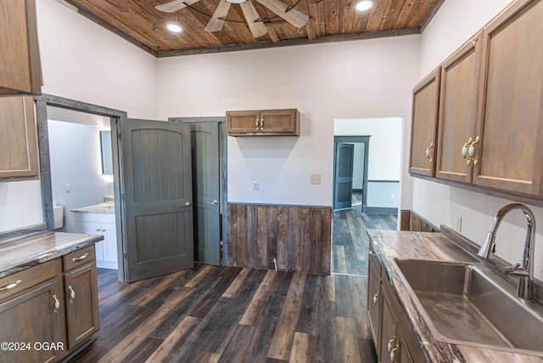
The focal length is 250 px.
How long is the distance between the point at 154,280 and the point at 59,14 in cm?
300

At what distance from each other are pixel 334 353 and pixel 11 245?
2.59 metres

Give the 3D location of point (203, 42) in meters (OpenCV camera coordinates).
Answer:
(-0.90, -1.82, 3.30)

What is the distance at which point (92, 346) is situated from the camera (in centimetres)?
207

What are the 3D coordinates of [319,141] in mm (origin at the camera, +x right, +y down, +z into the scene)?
(622, -518, 3273)

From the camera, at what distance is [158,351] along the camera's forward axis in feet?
6.62

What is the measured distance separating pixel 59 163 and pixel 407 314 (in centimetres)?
492

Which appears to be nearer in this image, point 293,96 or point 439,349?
point 439,349

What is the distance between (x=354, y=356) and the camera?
1.96m

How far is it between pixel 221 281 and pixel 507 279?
275cm

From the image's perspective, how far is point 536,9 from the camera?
2.77 feet

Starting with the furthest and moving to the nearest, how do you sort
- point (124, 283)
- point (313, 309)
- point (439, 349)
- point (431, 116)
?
1. point (124, 283)
2. point (313, 309)
3. point (431, 116)
4. point (439, 349)

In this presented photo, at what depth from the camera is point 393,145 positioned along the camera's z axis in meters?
7.27

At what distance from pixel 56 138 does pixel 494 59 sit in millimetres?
5103

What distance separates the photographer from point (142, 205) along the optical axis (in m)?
3.18

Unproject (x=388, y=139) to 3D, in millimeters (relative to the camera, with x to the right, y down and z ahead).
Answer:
(3373, -1202, 7289)

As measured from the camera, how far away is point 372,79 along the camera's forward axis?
3100mm

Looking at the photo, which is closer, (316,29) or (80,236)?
(80,236)

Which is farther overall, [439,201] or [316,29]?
[316,29]

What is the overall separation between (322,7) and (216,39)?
142 cm

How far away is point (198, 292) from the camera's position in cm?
292

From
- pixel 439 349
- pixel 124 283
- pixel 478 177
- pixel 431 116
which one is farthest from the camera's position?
pixel 124 283

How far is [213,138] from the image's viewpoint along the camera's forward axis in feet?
11.6
